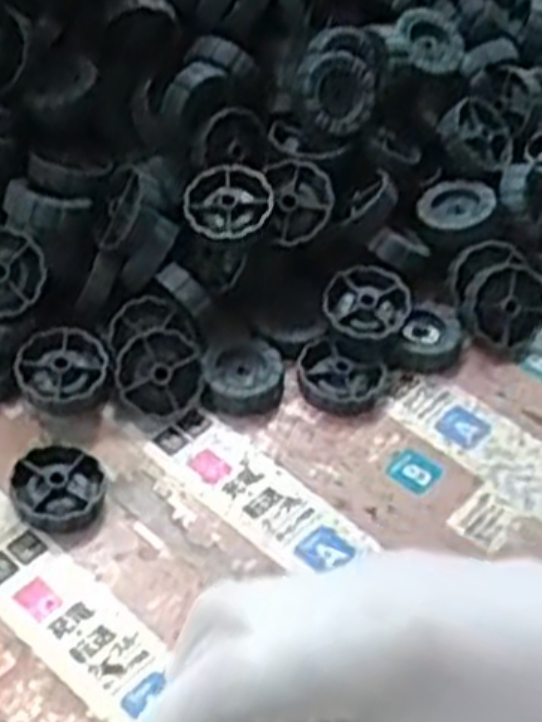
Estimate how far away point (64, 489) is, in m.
0.452
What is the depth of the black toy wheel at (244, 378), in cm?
49.5
